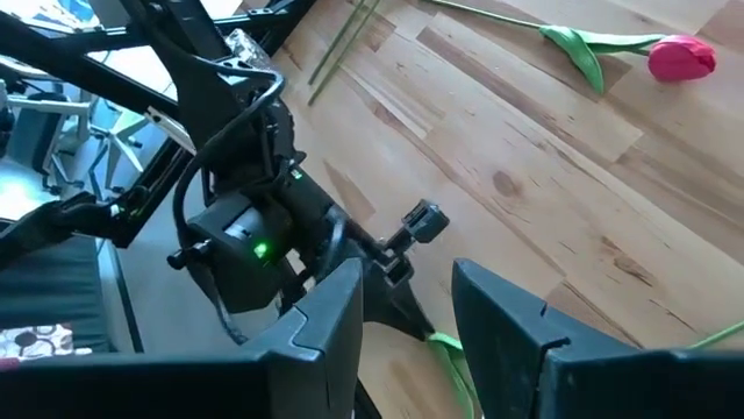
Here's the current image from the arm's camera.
Would you disagree or agree with calling it a mistake to say the stem at (x=530, y=25) is right of the gripper from the camera's view?
[1] agree
[2] disagree
2

If the gripper were lined up over the stem at (x=530, y=25) but meant to reach the red tulip at (x=680, y=56), which way should it shift in the image, right or left?
[1] right
[2] left
1

In which direction, left or right, would the red tulip at (x=680, y=56) travel across the frame if it were brought toward the middle?
[1] right
[2] left
2

